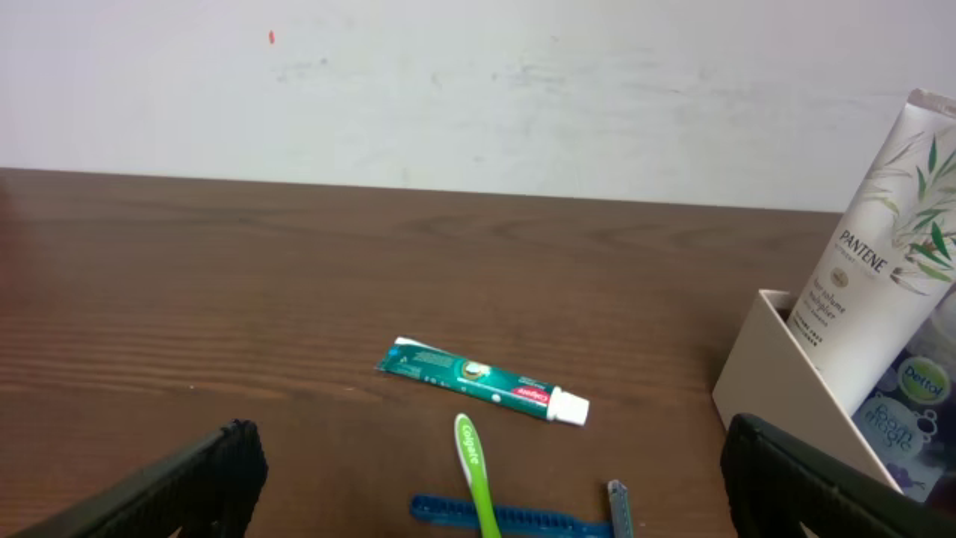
Operator: If the white tube at (x=885, y=274) were pushed toward the left edge of the photo, would it get horizontally farther from the toothpaste at (x=416, y=360)? Format: JSON
Robot: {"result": "no"}
Operator: Pushing it toward the image centre, which direction does the white tube at (x=885, y=274) go: left or right? Format: JSON
Robot: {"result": "left"}
Operator: Rotating the picture 90 degrees counterclockwise, which would sit farther right, the white tube at (x=885, y=274) or the toothpaste at (x=416, y=360)? Format: JSON
Robot: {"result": "the toothpaste"}
